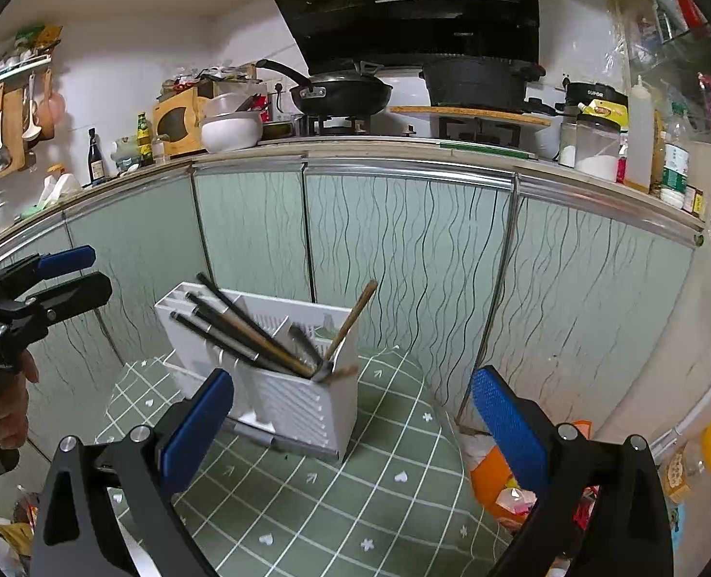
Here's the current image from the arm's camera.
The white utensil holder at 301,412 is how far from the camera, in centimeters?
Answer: Depth: 27.4 cm.
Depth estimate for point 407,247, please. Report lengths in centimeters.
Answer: Looks like 61.0 cm.
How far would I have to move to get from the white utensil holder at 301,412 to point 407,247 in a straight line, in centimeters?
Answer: About 42.7 cm.
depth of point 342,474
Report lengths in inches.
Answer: Somewhere near 12.3 in.
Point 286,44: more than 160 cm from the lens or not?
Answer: No.
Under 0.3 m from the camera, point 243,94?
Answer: No.
